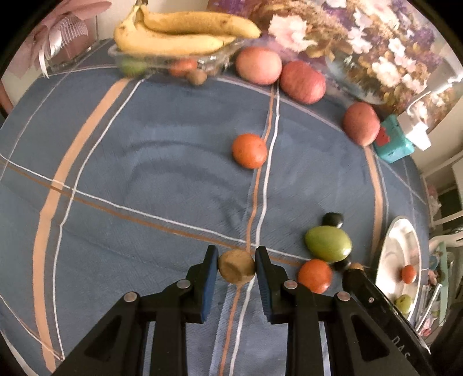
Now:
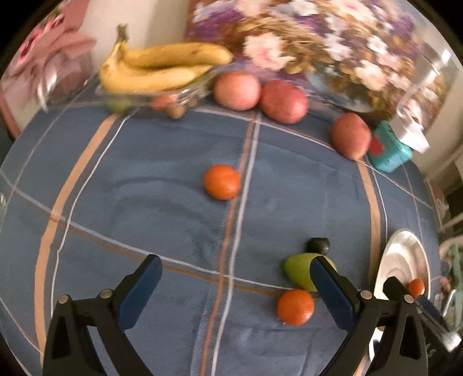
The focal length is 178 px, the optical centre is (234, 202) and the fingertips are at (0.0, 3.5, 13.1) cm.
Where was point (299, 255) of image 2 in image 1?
[317, 228]
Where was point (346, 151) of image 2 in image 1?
[356, 137]
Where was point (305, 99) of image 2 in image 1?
[323, 82]
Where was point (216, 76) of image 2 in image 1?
[240, 48]
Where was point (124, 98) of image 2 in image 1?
[141, 60]
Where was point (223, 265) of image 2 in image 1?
[250, 234]
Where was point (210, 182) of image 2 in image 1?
[239, 149]
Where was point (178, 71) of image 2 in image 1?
[204, 38]
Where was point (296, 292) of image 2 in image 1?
[316, 263]
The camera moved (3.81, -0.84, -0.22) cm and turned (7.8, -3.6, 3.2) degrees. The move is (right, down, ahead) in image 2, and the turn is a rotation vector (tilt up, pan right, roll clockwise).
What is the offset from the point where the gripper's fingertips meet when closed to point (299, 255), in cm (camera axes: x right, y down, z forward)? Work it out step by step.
Match in image 1: (317, 228)
Lens distortion: too large to triangulate
Estimated depth ≈ 15.9 cm
Right of the camera ≈ 6.3 cm
Down from the camera ≈ 5.1 cm
Offset = (right, down, depth) − fingertips = (6.3, 5.1, 15.9) − (0.0, 3.5, 13.1) = (6.3, 1.6, 2.8) cm
Between the fingers? no
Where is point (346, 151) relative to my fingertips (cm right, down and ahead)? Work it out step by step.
Match in image 1: (356, 137)
Lens distortion: too large to triangulate
Estimated depth ≈ 24.8 cm
Right of the camera ≈ 19.0 cm
Down from the camera ≈ -8.6 cm
Offset = (right, down, depth) − fingertips = (19.0, -8.6, 24.8) − (0.0, 3.5, 13.1) = (19.0, -12.1, 11.7) cm
Between the fingers? no
